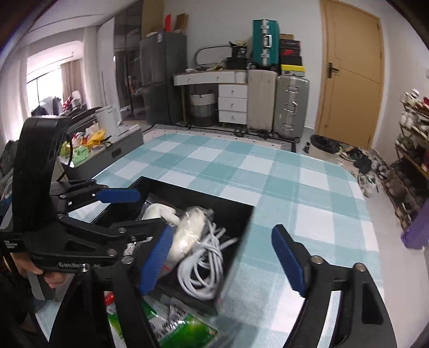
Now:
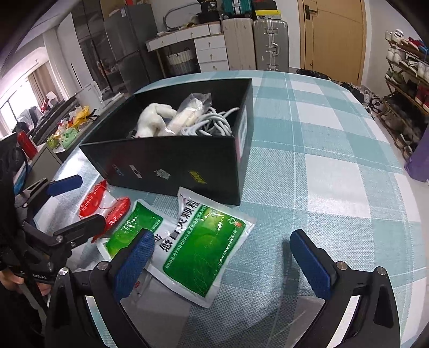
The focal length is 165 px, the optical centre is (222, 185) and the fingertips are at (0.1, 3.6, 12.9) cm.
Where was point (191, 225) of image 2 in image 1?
[177, 328]
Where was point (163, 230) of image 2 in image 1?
[157, 322]
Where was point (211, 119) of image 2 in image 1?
[207, 249]
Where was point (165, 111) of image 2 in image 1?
[169, 217]
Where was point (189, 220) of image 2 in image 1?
[176, 325]
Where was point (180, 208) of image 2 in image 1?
[170, 312]
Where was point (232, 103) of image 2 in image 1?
[233, 221]
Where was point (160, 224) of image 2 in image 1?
[154, 316]
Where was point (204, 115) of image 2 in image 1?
[202, 244]
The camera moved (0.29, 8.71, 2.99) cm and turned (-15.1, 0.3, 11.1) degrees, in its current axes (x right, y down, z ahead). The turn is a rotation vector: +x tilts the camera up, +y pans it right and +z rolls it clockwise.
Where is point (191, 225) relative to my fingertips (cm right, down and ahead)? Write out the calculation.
In image 1: (177, 328)
Lens distortion: too large to triangulate
Estimated depth ≈ 12.1 cm
Right of the camera = (x - centre x) × depth / focal length = (191 - 222) × 12.1 / 165 = -2.3 cm
Down from the camera = (y - centre y) × depth / focal length = (225 - 185) × 12.1 / 165 = 2.9 cm
Offset = (right, down, depth) - fingertips = (-2.3, 2.9, 12.1) - (0.1, 3.6, 12.9) = (-2.4, -0.7, -0.8) cm
Is that point where the fingertips would close? maybe
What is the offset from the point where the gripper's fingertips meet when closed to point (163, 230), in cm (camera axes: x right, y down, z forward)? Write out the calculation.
In image 1: (157, 322)
Lens distortion: too large to triangulate
Estimated depth ≈ 13.2 cm
Right of the camera ≈ -5.1 cm
Down from the camera ≈ 3.9 cm
Offset = (right, down, depth) - fingertips = (-5.1, 3.9, 13.2) - (0.1, 3.6, 12.9) = (-5.2, 0.3, 0.3) cm
Is that point where the fingertips would close? no
